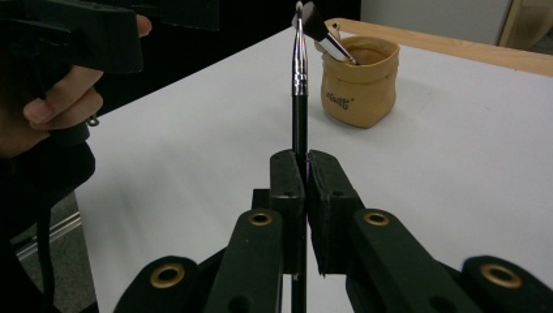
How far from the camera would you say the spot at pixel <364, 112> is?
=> Somewhere near 30.4 cm.
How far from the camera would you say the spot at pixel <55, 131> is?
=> Somewhere near 21.1 cm.
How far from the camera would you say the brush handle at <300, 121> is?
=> Somewhere near 9.0 cm.
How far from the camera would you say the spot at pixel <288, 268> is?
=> Somewhere near 7.7 cm.
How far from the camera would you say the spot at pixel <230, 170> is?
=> Somewhere near 31.3 cm.
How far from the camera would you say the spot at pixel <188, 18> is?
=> Somewhere near 18.7 cm.
